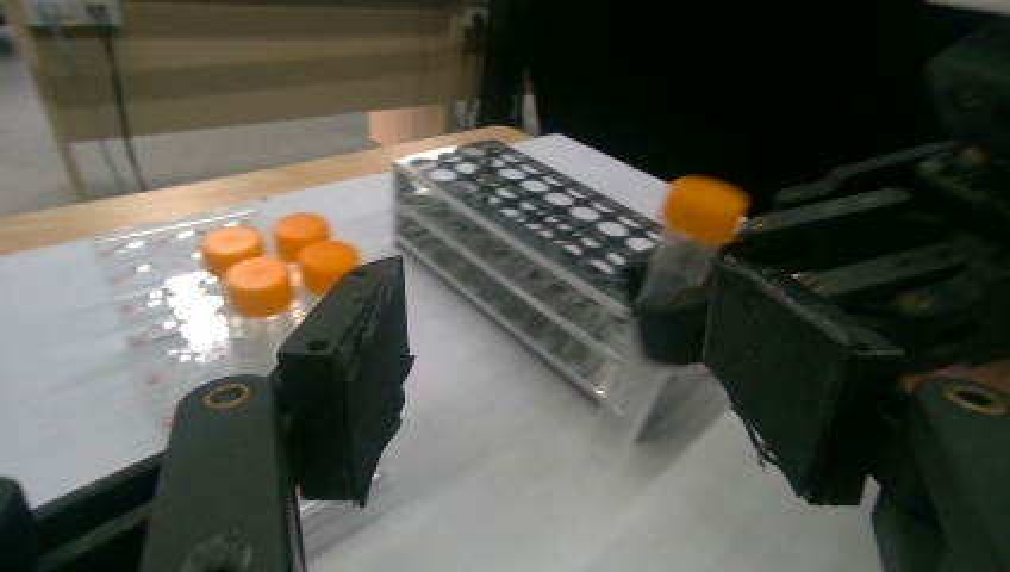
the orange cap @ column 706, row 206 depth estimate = 13 centimetres
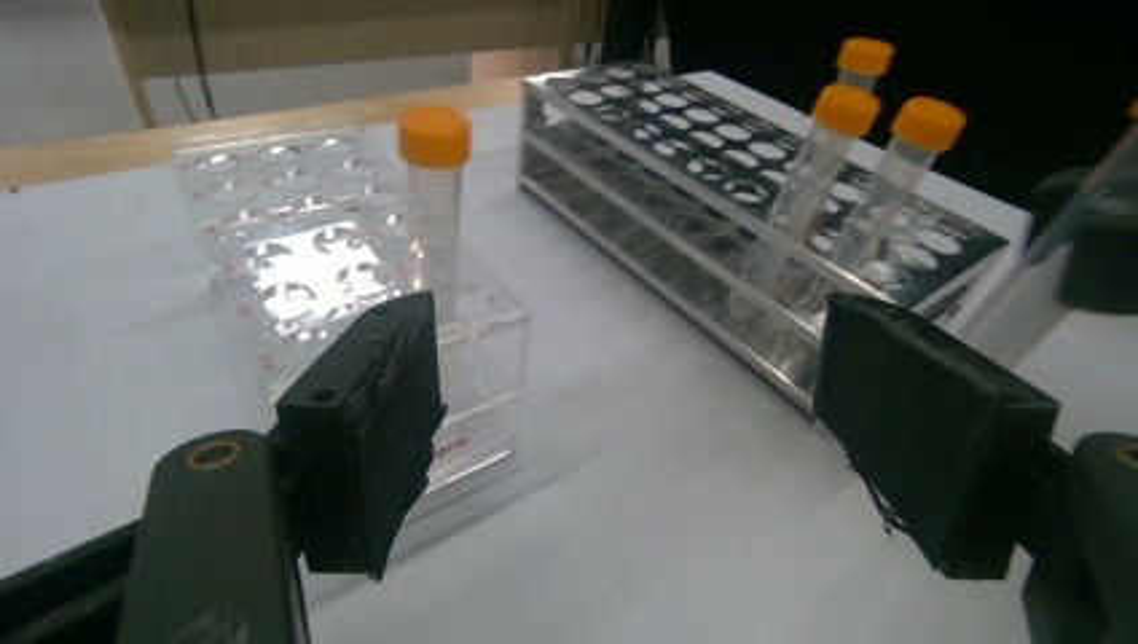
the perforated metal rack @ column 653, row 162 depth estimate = 28 centimetres
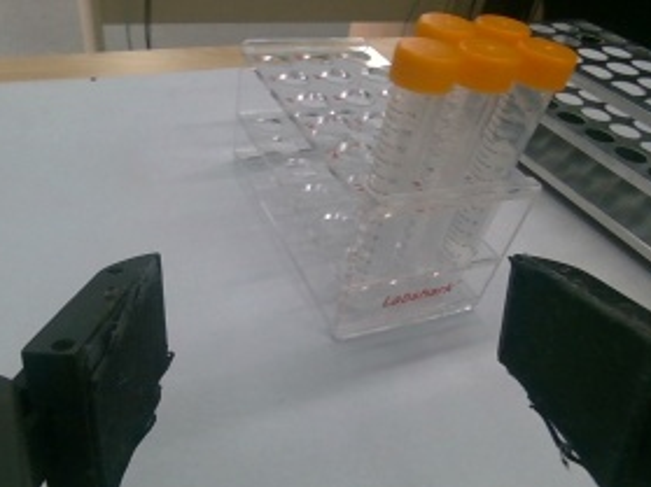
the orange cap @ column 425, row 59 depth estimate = 16 centimetres
